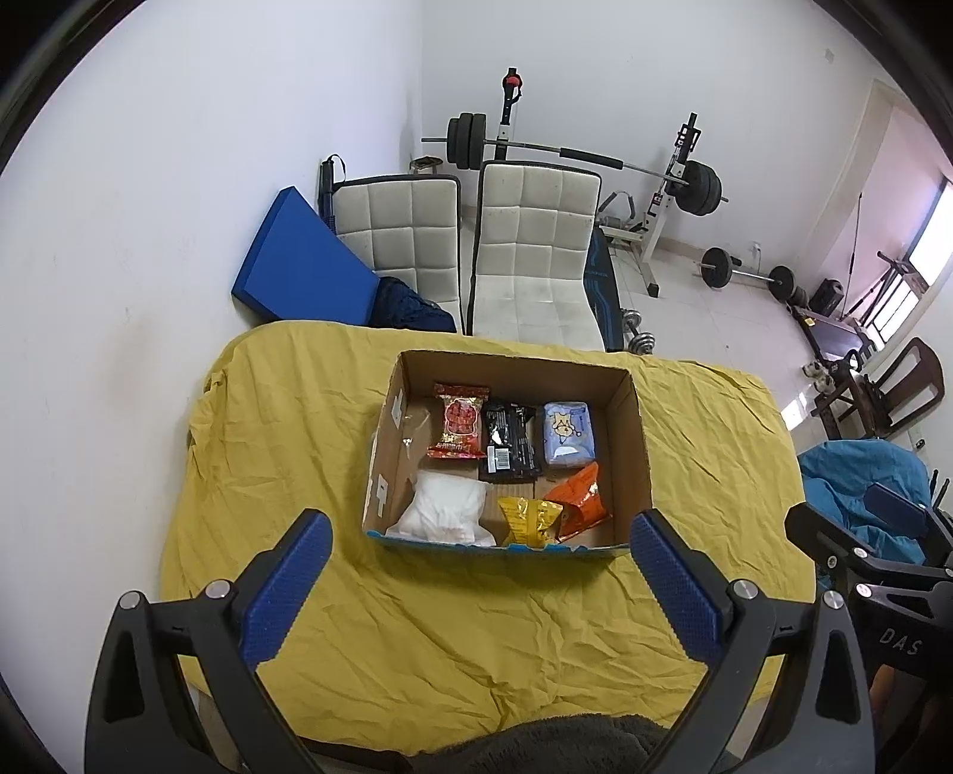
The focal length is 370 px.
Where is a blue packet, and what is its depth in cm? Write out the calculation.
Pixel: (567, 425)
Edges: (543, 436), (592, 433)
Size in pixels = sqrt((592 - 543)**2 + (436 - 433)**2) = 49 px
Real size ~ 7.4 cm
Distance from the camera = focal length * real size / size in pixels = 370 * 7.4 / 49 = 55.9 cm
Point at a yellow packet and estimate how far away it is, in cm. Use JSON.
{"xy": [530, 520], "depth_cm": 43.8}
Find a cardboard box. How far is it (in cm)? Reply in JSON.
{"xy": [411, 415], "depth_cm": 56.3}
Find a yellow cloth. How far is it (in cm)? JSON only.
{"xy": [408, 649], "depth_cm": 38.3}
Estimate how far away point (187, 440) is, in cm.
49.5
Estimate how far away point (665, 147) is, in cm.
159.1
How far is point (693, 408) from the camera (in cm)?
61.5
